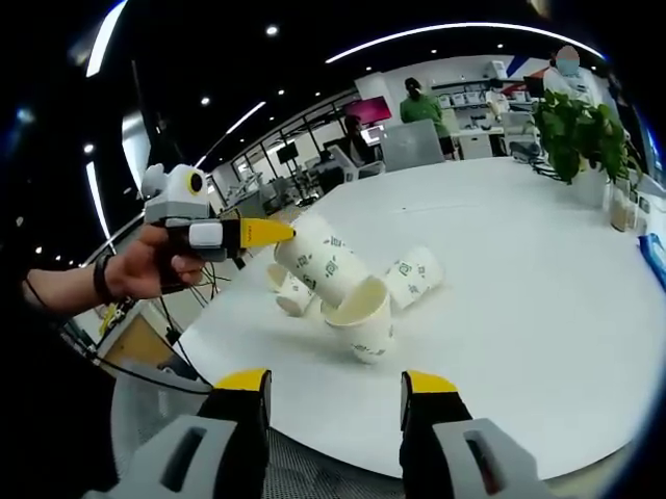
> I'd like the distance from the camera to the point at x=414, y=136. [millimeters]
Approximately 1297 millimeters
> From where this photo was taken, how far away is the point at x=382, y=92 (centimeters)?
Approximately 315.4 centimeters
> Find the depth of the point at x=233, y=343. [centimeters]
Approximately 38.2 centimeters
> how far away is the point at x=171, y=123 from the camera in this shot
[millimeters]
Approximately 2317 millimeters
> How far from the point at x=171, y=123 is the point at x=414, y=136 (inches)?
Approximately 148.7 inches
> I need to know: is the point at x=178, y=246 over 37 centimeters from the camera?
No
